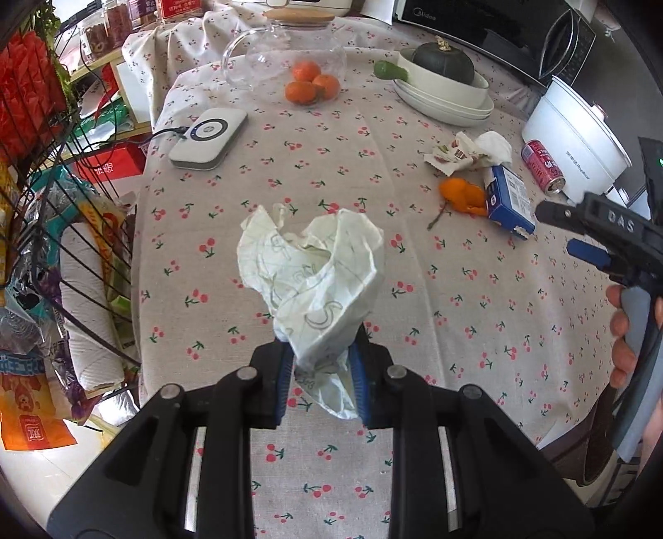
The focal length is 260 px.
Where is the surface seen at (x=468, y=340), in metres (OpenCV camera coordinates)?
(0.120, 0.065, 0.175)

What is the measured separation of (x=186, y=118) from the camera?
246mm

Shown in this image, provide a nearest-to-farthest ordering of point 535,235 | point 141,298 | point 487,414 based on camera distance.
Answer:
point 487,414
point 141,298
point 535,235

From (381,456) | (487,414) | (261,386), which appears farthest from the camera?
(381,456)

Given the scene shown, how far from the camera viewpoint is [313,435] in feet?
0.45

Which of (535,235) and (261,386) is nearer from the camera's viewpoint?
(261,386)

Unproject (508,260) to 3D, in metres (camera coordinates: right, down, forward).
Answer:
(0.198, -0.001, 0.216)

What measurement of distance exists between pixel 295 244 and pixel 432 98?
31.6cm

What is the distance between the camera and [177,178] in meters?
0.21

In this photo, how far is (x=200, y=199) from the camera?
8.00 inches

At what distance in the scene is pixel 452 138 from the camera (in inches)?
11.61

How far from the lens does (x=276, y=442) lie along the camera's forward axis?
0.430ft

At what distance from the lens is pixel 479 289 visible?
0.644 ft

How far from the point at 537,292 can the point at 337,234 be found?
0.26 m

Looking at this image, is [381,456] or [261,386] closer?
[261,386]

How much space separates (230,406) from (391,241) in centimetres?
17.7

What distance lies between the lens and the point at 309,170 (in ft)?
0.75

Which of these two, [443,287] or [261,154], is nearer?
[443,287]

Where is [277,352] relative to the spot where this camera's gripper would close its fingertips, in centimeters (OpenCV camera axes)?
(-1.6, -0.1, -4.1)

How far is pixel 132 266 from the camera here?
0.19m

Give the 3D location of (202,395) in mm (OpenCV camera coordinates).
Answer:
(-40, 45, 71)

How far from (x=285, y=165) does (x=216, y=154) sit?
0.222ft

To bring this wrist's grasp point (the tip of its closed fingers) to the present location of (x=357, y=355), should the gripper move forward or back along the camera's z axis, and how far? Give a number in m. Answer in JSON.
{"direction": "back", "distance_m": 0.041}

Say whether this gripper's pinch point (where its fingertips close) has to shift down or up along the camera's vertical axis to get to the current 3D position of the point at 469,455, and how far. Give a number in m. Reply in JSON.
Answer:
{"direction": "down", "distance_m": 0.017}

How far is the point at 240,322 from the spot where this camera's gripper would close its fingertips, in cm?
6.4

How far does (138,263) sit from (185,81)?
1.034ft

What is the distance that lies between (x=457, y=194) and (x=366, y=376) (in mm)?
201
